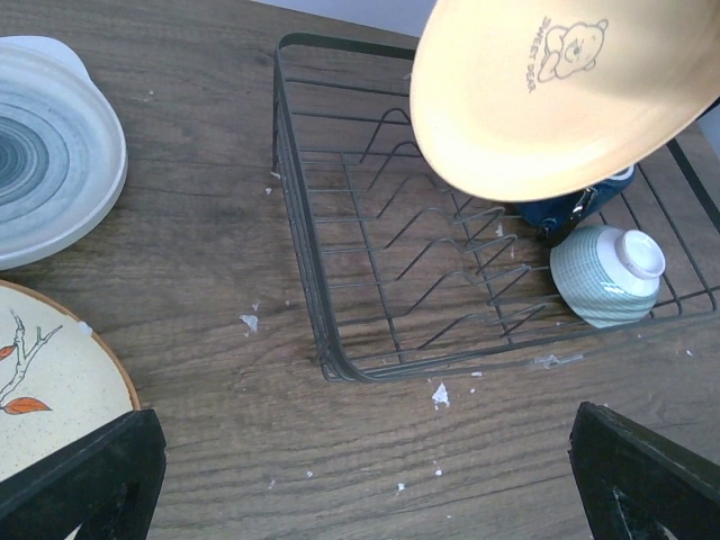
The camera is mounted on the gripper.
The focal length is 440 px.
- Gripper should avoid the plate located at <63, 152>. Up or down in the image?
- down
- Consider the dark blue mug. Is the plate located at <63, 152> to its right or its left in the image?
- left
